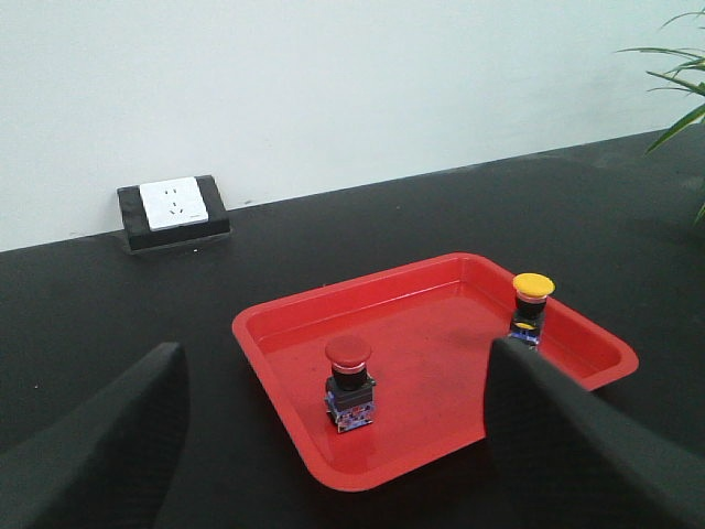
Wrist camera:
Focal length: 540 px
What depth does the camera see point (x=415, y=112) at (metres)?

Estimated at 1.029 metres.

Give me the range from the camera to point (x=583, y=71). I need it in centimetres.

Looks like 117.1 centimetres.

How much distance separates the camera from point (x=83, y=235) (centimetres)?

84.7 centimetres.

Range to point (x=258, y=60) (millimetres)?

Approximately 859 millimetres.

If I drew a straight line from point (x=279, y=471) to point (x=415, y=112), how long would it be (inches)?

About 29.7 inches, straight-line.

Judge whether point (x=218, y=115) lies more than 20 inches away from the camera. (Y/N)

Y

